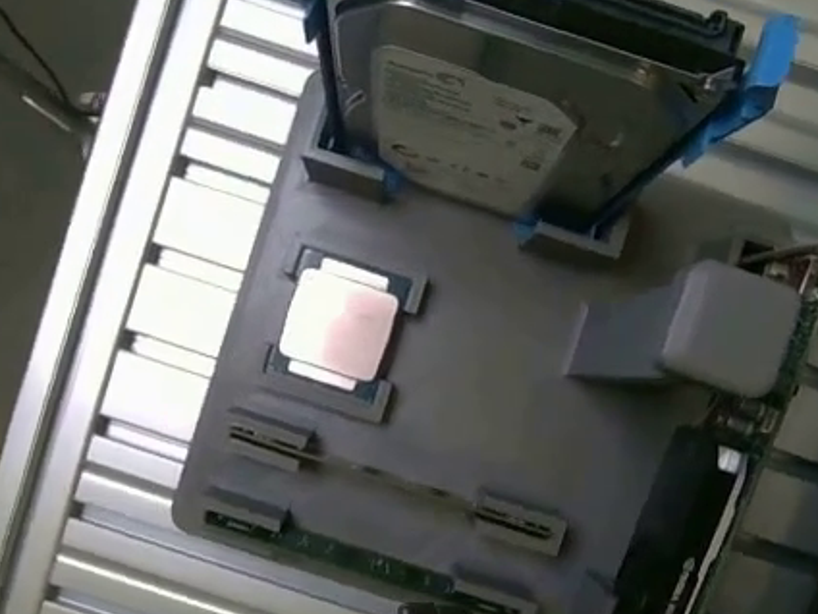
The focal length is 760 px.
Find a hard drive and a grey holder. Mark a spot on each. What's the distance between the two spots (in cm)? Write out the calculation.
Hard drive: at (498, 107), depth: about 21.4 cm
Grey holder: at (527, 389), depth: about 32.4 cm
Offset across the image: about 8.2 cm
Depth offset = 32.4 - 21.4 = 11.0 cm
Straight-line distance = sqrt(offset across the image^2 + depth offset^2) = sqrt(8.2^2 + 11.0^2) = 13.7 cm
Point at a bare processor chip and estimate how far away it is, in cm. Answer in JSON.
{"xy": [338, 321], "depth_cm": 31.1}
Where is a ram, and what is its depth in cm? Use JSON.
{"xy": [357, 562], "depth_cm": 33.1}
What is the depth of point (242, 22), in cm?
32.8
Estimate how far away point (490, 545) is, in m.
0.328
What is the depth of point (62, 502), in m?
0.342
